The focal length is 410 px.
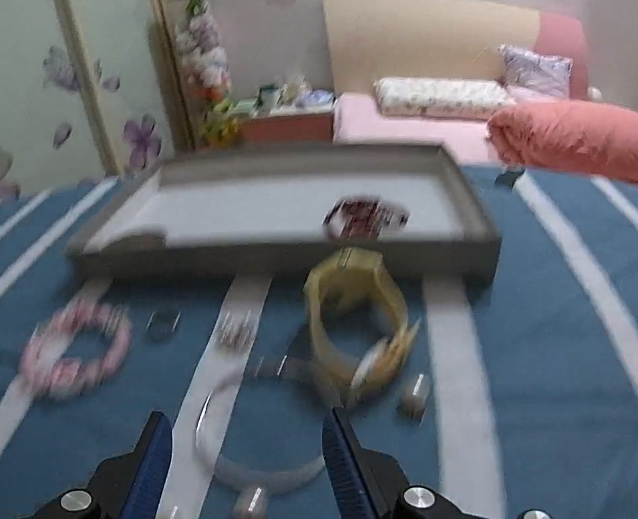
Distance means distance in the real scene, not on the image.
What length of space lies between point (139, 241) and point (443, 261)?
0.823 feet

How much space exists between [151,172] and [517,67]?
206.6 cm

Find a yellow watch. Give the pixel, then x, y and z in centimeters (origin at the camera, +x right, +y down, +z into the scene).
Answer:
[359, 311], at (2.5, 3.1, 25.1)

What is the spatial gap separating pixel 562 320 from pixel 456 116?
167.3cm

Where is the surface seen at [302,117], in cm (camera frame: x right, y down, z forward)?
(-5.9, -69.0, 192.4)

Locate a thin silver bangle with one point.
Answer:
[249,438]

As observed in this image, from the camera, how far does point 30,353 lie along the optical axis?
22.5cm

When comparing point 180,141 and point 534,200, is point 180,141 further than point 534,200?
Yes

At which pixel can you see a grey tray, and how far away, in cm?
(282,261), 26.9 cm

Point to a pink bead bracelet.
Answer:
[75, 346]

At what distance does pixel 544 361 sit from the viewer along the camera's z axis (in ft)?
0.675

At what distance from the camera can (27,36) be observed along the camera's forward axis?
1.005 meters

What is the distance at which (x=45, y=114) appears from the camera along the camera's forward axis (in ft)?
3.785

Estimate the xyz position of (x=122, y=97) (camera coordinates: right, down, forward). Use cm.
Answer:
(-84.3, -76.1, 161.2)

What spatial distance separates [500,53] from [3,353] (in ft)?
7.760

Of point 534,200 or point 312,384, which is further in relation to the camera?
point 534,200

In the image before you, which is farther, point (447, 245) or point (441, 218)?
point (441, 218)

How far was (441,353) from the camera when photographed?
0.714 ft

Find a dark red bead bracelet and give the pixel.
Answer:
[364, 215]

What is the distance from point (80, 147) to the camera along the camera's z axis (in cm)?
135.9

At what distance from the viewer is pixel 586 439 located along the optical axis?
0.160 metres

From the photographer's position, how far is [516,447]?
0.163 metres
